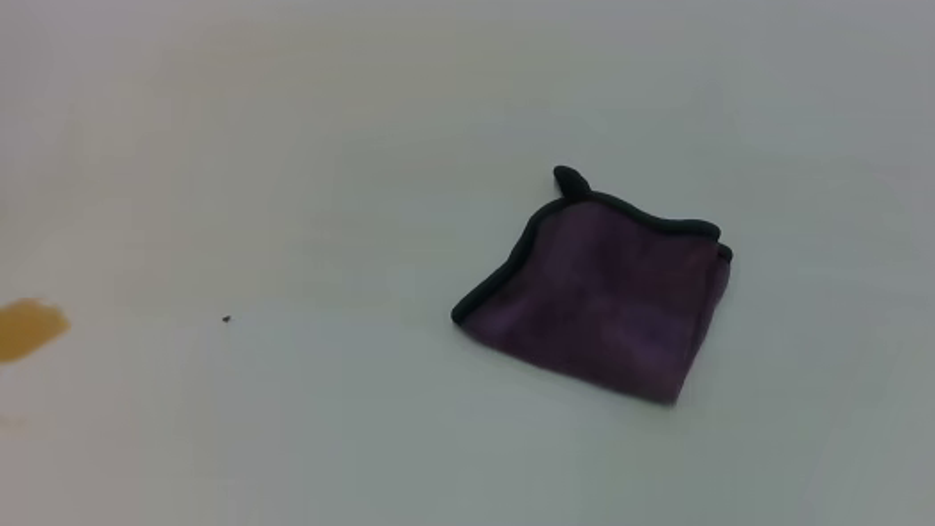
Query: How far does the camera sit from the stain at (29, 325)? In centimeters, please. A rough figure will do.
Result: 58
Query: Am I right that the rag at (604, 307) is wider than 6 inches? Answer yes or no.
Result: No.
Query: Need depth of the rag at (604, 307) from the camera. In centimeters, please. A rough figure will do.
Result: 58
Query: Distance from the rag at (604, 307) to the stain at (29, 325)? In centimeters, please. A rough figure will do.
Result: 30
